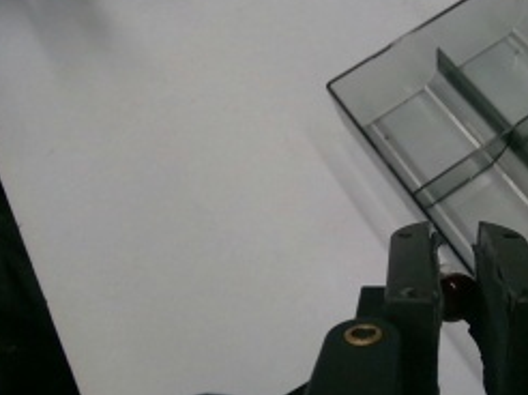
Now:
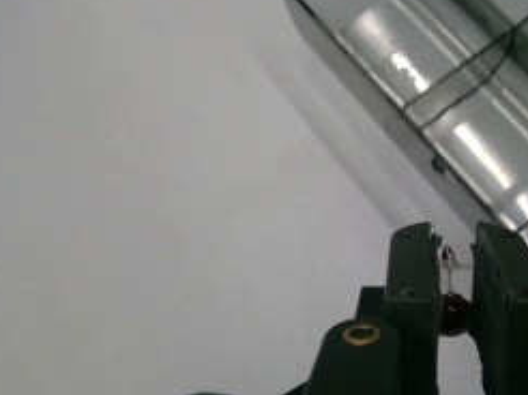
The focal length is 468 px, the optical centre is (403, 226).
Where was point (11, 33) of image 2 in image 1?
[127, 116]
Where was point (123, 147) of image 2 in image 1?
[202, 207]
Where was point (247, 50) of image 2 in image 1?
[302, 134]
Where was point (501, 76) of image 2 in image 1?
[501, 162]
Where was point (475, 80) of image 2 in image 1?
[480, 165]
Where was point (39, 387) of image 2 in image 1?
[126, 392]
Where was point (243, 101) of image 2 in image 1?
[296, 175]
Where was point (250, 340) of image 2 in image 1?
[288, 366]
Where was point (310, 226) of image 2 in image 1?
[341, 277]
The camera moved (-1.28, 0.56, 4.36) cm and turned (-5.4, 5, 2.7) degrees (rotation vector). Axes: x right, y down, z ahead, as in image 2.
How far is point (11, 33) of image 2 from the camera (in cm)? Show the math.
Match in image 1: (127, 116)
Lens distortion: small
Without the rotation = (127, 116) rotated by (5.4, -5, -2.7) degrees = (54, 76)
Parallax in x = 54 − 11 = 43 px
Pixels from centre = 54 − 403 = -349 px
Depth = (focal length × move right − pixels from centre × move ahead) ÷ parallax = (468 × (-1.28) − (-349) × 4.36) ÷ 43 = (-599.04 − (-1521.64)) ÷ 43 = 922.6 ÷ 43 = 21.5 cm
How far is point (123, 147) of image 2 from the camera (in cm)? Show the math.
Match in image 1: (202, 207)
Lens distortion: small
Without the rotation = (202, 207) rotated by (5.4, -5, -2.7) degrees = (148, 172)
Parallax in x = 148 − 123 = 25 px
Pixels from centre = 148 − 403 = -255 px
Depth = (focal length × move right − pixels from centre × move ahead) ÷ parallax = (468 × (-1.28) − (-255) × 4.36) ÷ 25 = (-599.04 − (-1111.8)) ÷ 25 = 512.76 ÷ 25 = 20.5 cm
